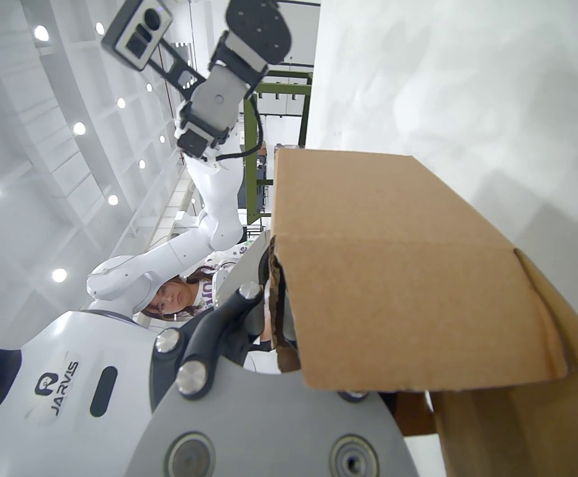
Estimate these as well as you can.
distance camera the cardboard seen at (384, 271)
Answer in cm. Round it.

The cardboard seen at (384, 271) sits about 6 cm away.

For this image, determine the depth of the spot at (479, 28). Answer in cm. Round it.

Maybe 13 cm.

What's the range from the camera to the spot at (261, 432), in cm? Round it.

About 5 cm.

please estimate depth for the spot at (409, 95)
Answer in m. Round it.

The camera is 0.20 m from the spot at (409, 95).

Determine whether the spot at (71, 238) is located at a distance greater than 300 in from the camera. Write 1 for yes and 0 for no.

0

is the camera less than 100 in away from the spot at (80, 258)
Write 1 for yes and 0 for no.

0

